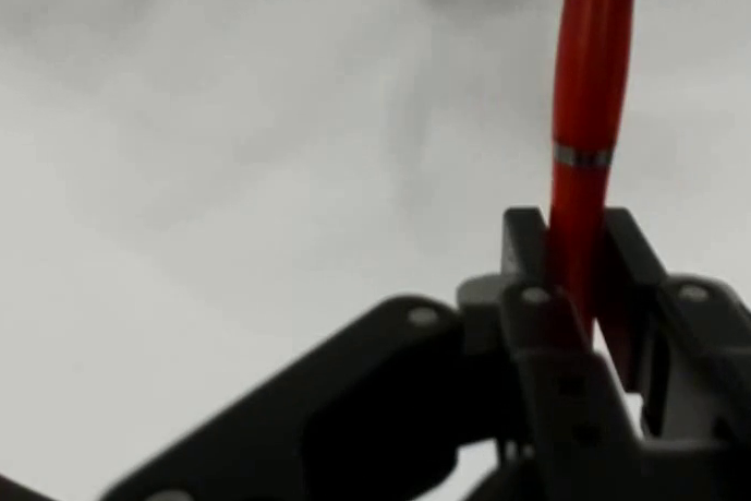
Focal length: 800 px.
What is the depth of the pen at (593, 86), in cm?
14.4
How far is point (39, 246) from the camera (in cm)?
33.0
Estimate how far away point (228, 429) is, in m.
0.096
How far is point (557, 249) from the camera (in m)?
0.154
